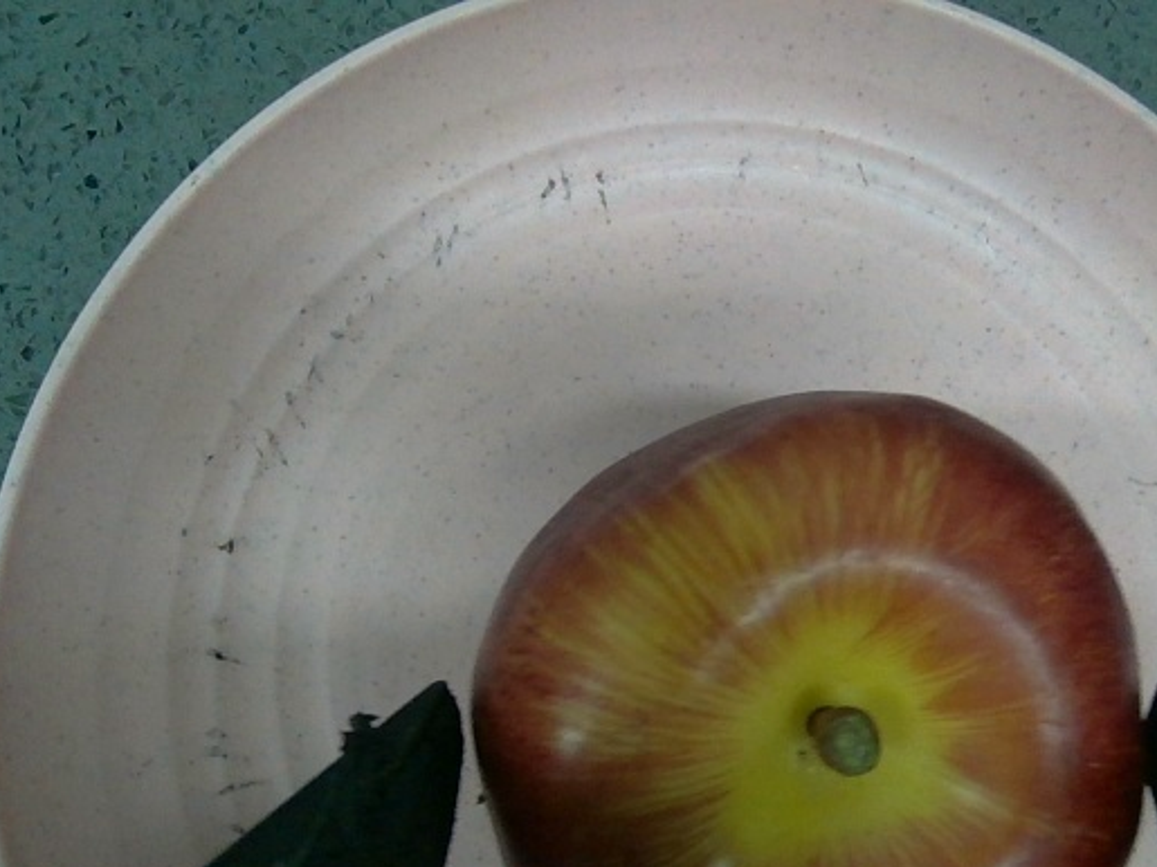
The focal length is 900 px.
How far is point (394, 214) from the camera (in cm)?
15.2
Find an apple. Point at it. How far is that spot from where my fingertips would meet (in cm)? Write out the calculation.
Where the fingertips would meet: at (797, 716), depth ≈ 10.2 cm
Apple: at (809, 719), depth ≈ 8.6 cm
Forward = object depth - fingertip depth = 8.6 - 10.2 = -1.6 cm
Right of the fingertips ≈ 0.0 cm
Down from the fingertips ≈ -0.2 cm
Distance = sqrt(forward^2 + right^2 + down^2) = sqrt((-1.6)^2 + 0.0^2 + (-0.2)^2) = 1.6 cm
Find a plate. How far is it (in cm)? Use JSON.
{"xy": [540, 234], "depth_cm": 16.0}
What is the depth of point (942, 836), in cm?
8.7
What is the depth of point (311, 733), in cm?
14.5
